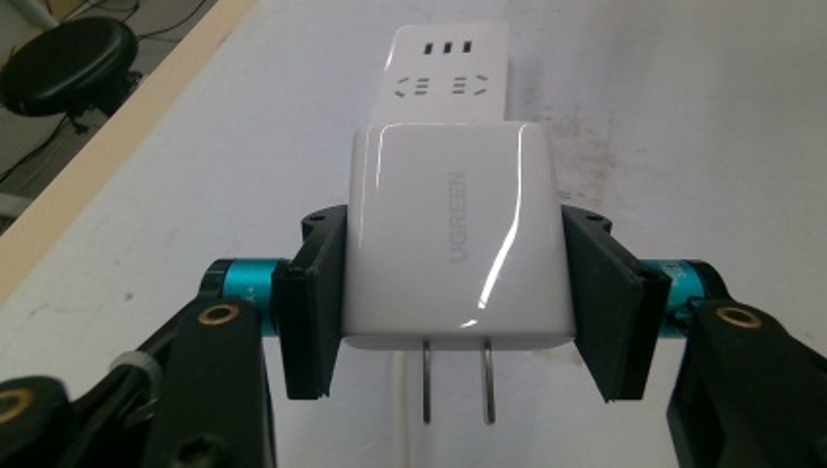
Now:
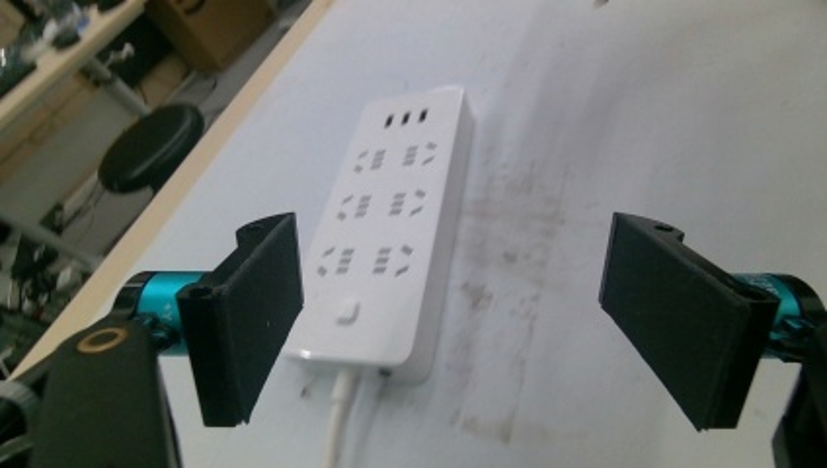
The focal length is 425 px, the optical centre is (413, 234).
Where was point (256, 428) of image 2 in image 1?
hidden
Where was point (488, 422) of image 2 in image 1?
[560, 346]
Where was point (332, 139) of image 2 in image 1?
[348, 65]
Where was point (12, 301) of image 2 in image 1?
out of view
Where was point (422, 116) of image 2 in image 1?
[466, 46]
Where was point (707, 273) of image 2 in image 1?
on the gripper
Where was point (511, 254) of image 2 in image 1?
[566, 191]
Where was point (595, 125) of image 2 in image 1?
[636, 77]
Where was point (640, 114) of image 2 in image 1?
[678, 71]
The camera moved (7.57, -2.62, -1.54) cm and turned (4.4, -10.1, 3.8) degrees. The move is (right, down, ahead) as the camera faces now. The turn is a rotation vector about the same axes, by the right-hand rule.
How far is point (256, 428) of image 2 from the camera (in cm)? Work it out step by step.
In image 1: hidden, so can't triangulate
Depth by eye ≈ 24.7 cm
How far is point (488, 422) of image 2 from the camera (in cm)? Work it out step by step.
In image 1: (560, 346)
Lens distortion: small
With the camera's turn undone = (560, 346) rotated by (-4.4, 10.1, -3.8) degrees = (665, 379)
Shift in x = 665 − 488 = 177 px
Pixels from centre = 665 − 413 = 252 px
Depth = (focal length × move right − pixels from centre × move ahead) / shift = (425 × 7.57 − 252 × (-1.54)) / 177 = (3217.25 − (-388.08)) / 177 = 3605.33 / 177 = 20.4 cm
